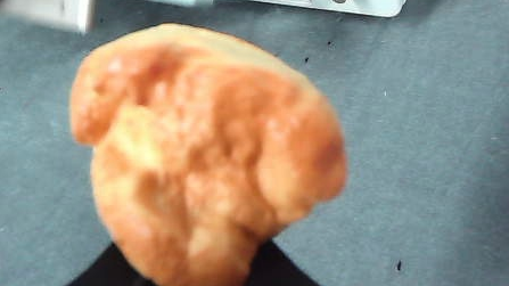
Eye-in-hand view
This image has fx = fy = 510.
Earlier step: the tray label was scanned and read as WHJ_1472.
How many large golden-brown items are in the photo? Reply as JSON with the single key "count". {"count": 1}
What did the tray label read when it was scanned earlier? WHJ_1472
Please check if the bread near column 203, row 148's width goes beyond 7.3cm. no
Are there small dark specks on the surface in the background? Yes, a few small dark specks are scattered on it.
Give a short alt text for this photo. Lumpy baked item above a dark grey surface
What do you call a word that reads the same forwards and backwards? A palindrome
